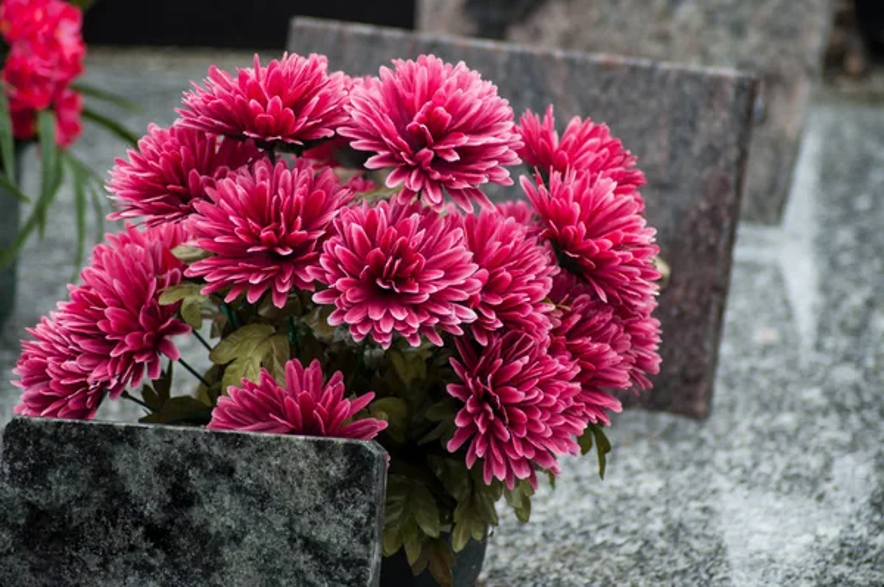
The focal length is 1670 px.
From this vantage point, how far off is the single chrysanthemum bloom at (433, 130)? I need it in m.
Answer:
I'd estimate 1.087 m.
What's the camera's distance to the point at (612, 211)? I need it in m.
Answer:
It's roughly 1.124 m from the lens.
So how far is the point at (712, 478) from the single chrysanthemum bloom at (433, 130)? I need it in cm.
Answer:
approx 61.1 cm
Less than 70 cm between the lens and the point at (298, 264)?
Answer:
No
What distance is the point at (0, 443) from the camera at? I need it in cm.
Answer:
I'd say 110.5 cm.
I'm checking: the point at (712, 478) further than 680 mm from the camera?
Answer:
Yes
